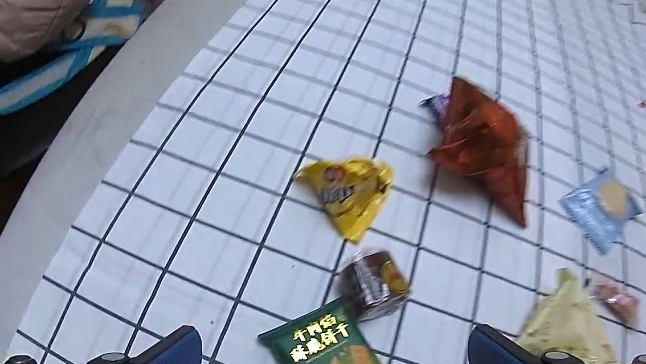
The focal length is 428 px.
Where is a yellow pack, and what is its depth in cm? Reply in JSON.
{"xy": [349, 192], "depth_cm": 26.0}
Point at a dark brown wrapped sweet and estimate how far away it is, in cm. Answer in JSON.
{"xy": [374, 284], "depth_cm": 23.6}
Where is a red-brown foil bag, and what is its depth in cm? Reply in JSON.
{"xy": [483, 145], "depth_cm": 27.6}
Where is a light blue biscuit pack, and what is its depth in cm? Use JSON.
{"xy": [600, 206], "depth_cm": 32.2}
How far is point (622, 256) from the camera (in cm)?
31.6
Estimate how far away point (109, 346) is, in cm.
21.4
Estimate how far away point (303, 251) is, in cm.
26.6
